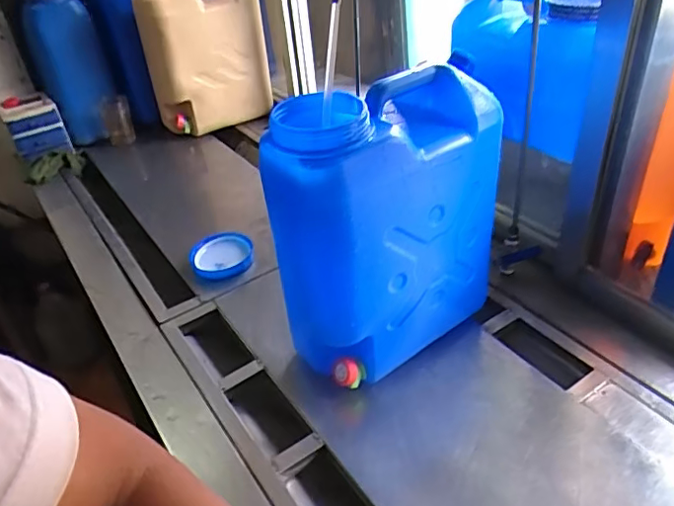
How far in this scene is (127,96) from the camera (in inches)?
59.45

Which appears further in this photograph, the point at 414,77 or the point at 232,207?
the point at 232,207

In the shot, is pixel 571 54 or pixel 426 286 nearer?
pixel 426 286

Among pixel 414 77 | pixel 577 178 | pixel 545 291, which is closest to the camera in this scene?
pixel 414 77

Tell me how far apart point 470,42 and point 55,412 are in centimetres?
107.0

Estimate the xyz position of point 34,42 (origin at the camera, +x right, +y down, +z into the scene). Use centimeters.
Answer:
(-76.5, -53.2, 139.5)

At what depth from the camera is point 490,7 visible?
1.10 metres

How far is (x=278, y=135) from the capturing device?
63.7cm

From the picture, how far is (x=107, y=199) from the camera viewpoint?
1.37 metres

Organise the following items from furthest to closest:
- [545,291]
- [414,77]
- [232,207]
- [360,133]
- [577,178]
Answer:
1. [232,207]
2. [545,291]
3. [577,178]
4. [414,77]
5. [360,133]

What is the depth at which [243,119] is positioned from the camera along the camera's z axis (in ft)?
5.23

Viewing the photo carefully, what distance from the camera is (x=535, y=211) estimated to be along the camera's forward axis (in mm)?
986

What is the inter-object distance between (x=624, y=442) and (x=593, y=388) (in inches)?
3.45

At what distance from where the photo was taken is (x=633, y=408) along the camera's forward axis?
765 millimetres

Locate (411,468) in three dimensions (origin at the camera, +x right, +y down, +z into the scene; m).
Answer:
(0.098, 0.282, 0.723)

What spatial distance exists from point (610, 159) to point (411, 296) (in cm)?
37.2

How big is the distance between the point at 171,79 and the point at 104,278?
0.66 metres

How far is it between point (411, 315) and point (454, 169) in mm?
211

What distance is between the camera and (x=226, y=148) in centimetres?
144.5

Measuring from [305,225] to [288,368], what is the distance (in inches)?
12.00

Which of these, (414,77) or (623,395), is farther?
(623,395)

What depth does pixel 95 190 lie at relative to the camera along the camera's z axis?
1.41 m

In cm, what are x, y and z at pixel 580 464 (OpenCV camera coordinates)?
(31.2, 27.1, 70.7)
